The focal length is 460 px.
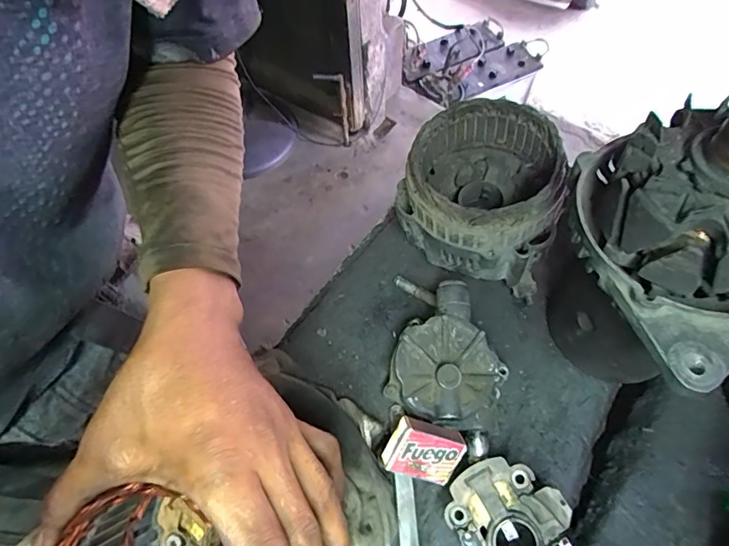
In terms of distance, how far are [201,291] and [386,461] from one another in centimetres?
18.0

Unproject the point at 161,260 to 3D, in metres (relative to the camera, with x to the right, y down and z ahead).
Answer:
(-0.115, -0.007, 0.274)

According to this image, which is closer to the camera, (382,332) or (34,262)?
(34,262)

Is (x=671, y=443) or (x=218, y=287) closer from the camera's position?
(x=218, y=287)

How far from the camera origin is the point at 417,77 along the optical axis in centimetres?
191.3

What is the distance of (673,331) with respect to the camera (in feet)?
0.76

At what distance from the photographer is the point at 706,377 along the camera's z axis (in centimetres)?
21.7

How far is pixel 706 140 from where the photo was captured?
0.23 m

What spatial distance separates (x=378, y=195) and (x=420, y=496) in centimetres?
128.5

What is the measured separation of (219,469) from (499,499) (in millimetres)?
203

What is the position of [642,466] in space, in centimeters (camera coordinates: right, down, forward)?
(21.6, 15.0, 34.5)

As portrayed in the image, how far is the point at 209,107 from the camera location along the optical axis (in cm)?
32.6

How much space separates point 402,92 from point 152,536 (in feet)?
5.98

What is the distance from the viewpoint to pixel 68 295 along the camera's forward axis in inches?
12.00

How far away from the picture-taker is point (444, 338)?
0.36 meters

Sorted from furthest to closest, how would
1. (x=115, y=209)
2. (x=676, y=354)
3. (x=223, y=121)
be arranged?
(x=115, y=209)
(x=223, y=121)
(x=676, y=354)

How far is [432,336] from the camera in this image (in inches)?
14.10

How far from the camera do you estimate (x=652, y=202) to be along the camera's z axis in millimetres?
231

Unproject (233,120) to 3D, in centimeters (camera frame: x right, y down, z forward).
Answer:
(-9.4, -11.1, 34.5)

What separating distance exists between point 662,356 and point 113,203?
0.41m

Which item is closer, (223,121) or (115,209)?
(223,121)

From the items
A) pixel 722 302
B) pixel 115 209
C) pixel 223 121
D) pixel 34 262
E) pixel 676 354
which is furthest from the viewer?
pixel 115 209

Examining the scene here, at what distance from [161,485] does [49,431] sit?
240mm
